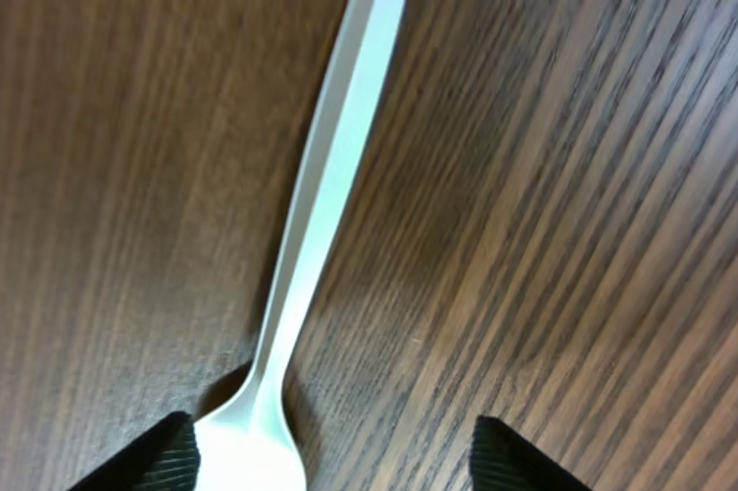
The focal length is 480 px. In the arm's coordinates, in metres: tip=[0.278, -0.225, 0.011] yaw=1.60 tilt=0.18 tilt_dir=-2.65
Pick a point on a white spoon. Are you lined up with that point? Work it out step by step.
White spoon: pixel (251, 475)
Spot straight below the gripper: (340, 379)
Error right in the picture ≈ -0.023 m
Error up in the picture ≈ -0.028 m
Picture right, in the arm's axes = (cos(yaw), sin(yaw)) = (cos(1.60), sin(1.60)) = (-0.029, 1.000)
Picture up, in the arm's axes = (-sin(yaw), cos(yaw)) = (-1.000, -0.029)
Move = error right × picture right + error up × picture up = -0.023 × (-0.029, 1.000) + (-0.028) × (-1.000, -0.029) = (0.029, -0.022) m
Target = tip + move = (0.278, -0.225) + (0.029, -0.022) = (0.307, -0.247) m
Length of the move = √(0.029² + (-0.022)²) = 0.036 m
Lined up (within 0.02 m)? 0.036 ≥ 0.02, so no
